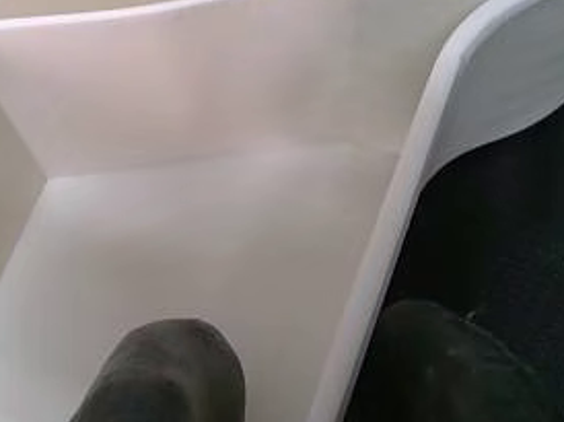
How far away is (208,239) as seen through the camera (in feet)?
0.443

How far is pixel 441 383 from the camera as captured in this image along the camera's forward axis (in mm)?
76

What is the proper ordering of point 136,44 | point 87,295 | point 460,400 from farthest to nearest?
point 87,295 → point 136,44 → point 460,400

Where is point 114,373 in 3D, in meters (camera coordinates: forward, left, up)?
(0.077, 0.016, -0.015)

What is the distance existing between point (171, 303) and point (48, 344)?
0.82 inches

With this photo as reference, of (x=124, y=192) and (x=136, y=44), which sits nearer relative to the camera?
(x=136, y=44)

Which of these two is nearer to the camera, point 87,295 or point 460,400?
point 460,400

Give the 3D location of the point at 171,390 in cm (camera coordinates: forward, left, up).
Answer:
(7.3, 1.0, -1.6)

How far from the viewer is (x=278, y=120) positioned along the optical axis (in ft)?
0.421

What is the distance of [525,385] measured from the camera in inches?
2.94

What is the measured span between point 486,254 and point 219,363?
4.6 centimetres

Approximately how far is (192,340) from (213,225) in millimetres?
44

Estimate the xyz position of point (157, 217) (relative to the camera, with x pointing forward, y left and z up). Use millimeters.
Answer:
(138, 21, -1)

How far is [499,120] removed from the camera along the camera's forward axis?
0.410ft

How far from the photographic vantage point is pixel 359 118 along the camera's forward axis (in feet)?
0.405

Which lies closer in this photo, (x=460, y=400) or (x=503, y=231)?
(x=460, y=400)

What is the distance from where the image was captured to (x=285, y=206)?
0.134 m

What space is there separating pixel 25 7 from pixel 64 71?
0.035 feet

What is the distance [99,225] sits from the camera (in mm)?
138

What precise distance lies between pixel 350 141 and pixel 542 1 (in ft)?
0.140

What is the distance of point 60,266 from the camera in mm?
136

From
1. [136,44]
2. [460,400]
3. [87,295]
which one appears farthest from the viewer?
[87,295]

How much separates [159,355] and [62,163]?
0.066 meters
